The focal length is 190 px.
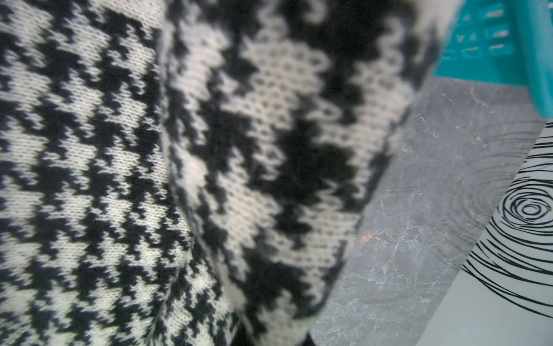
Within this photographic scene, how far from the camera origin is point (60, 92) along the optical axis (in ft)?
0.333

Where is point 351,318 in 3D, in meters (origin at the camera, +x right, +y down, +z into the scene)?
(0.110, 0.185, 0.263)

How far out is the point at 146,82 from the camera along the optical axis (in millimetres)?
112

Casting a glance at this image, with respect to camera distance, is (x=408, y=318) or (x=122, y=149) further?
(x=408, y=318)

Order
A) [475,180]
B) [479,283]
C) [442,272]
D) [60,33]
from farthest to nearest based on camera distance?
[479,283] > [442,272] > [475,180] > [60,33]

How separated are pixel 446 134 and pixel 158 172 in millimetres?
325

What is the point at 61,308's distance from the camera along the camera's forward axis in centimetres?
12.6

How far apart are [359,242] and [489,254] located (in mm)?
325

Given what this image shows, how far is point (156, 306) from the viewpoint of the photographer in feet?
0.469

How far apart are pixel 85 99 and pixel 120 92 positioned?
18 millimetres

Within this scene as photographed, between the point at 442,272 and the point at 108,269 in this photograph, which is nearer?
the point at 108,269

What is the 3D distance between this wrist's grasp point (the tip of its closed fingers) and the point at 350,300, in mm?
216

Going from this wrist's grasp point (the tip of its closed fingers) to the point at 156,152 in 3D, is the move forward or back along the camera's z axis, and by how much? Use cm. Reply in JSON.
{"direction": "forward", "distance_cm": 2.7}

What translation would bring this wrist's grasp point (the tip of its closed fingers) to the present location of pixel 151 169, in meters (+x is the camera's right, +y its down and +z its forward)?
(-0.077, -0.052, 0.028)

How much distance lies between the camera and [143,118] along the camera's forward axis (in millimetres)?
116

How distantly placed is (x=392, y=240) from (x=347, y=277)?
0.254 feet

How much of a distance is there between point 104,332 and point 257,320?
15.1 cm

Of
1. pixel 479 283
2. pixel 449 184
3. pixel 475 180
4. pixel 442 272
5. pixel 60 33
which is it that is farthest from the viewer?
pixel 479 283

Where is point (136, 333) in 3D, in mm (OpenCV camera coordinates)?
(-102, 114, 146)

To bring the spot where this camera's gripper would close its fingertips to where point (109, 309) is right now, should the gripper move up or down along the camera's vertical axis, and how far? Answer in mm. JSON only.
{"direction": "down", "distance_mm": 39}

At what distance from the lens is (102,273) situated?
130 millimetres

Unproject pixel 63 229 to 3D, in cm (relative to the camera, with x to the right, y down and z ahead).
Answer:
(-12.6, 3.3, 11.7)

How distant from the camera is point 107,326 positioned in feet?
0.452

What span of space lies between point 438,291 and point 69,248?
0.493 m

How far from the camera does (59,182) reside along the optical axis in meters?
0.111

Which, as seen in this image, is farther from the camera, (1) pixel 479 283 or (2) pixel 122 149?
(1) pixel 479 283

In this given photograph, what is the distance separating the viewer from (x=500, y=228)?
363mm
